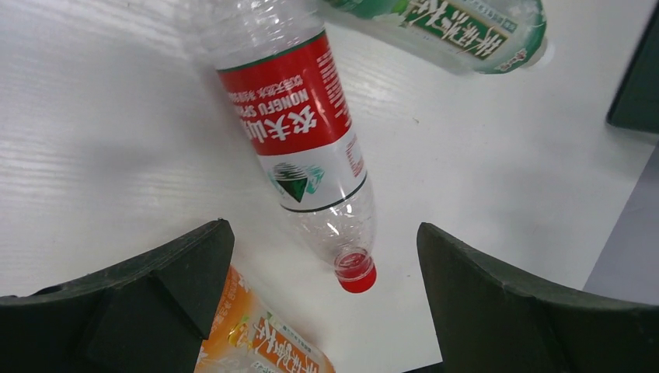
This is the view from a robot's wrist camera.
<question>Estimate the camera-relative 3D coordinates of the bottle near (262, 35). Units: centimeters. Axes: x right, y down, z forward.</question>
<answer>(-3.2, -7.0, 15.1)</answer>
